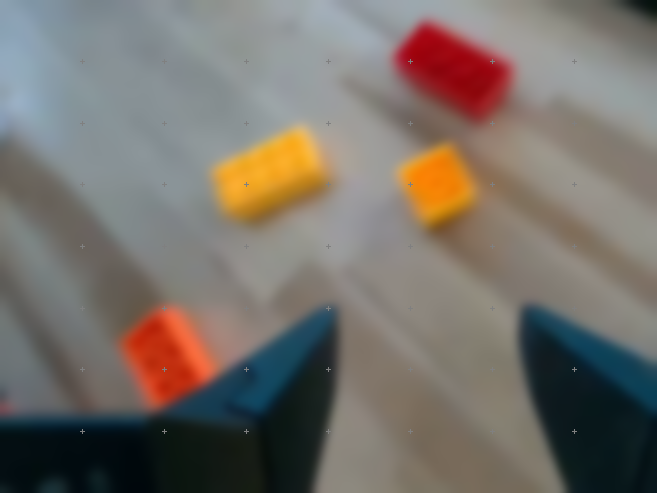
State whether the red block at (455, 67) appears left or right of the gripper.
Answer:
Should be right.
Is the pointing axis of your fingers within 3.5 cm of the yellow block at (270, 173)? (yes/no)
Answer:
no
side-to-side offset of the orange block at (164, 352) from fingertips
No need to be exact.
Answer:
About 14 cm left, I think.
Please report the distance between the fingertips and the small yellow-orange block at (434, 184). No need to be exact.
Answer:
Roughly 14 cm.
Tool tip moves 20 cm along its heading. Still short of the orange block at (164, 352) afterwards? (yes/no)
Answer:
no
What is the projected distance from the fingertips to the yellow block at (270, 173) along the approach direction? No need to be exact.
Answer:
It's 17 cm.
